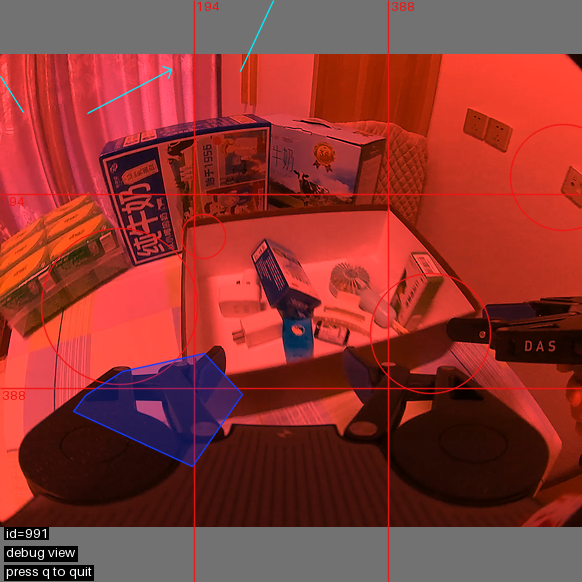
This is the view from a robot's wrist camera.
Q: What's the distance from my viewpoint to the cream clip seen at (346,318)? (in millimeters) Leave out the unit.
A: 372
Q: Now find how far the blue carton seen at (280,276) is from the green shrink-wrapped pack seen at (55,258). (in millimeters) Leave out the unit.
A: 373
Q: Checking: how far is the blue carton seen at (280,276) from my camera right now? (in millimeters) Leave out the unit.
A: 356
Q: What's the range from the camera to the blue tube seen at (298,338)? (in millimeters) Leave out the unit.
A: 365
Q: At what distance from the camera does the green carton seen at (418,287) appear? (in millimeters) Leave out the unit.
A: 323
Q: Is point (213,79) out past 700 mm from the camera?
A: yes
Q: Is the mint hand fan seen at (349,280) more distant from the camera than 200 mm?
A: yes
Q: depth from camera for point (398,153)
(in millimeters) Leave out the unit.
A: 694
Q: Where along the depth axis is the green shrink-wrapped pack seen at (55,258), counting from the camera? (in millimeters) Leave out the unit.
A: 324
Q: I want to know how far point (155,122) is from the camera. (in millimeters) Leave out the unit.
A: 1000
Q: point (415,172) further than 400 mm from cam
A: yes
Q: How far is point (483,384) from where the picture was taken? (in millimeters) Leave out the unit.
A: 315
